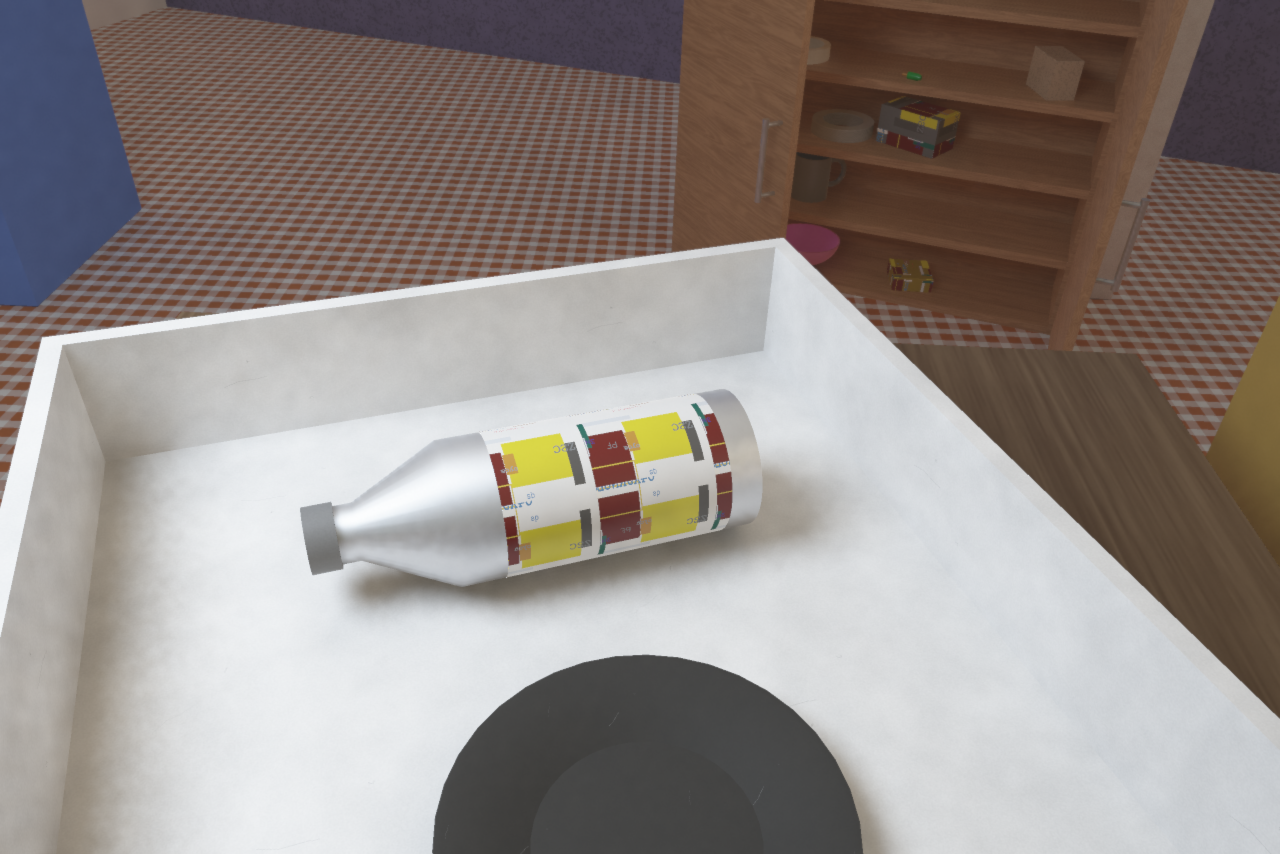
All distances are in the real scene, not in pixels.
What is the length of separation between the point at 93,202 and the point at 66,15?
1.138 ft

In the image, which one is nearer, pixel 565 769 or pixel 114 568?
pixel 565 769

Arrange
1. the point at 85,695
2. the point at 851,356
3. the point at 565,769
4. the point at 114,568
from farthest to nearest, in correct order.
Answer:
the point at 851,356 → the point at 114,568 → the point at 85,695 → the point at 565,769

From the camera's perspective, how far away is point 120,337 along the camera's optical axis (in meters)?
0.49

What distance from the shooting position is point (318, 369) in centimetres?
53.7

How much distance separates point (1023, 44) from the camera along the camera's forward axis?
176.8 cm

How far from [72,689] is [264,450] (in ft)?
0.55

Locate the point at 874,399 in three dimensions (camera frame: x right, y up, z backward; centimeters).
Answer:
(12.0, 1.4, -51.2)

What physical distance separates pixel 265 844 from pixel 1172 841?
328mm

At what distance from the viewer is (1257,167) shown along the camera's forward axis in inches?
100.48

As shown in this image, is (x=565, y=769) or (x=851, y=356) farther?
(x=851, y=356)

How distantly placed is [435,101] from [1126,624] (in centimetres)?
274.3

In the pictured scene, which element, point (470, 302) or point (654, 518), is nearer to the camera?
point (654, 518)

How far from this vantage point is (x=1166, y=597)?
471 mm

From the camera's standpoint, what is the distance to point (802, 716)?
1.334 feet

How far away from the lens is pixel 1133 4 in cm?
165.5

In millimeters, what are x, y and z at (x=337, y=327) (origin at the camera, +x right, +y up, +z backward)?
(-159, 52, -526)

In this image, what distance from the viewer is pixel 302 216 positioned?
2.19 metres

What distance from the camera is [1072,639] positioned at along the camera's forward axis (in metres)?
0.40

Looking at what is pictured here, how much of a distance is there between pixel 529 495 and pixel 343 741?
122 millimetres

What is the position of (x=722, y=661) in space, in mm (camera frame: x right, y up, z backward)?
(35, -100, -429)

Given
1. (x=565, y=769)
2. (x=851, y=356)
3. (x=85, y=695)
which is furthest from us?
(x=851, y=356)

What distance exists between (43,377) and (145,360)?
0.05 metres
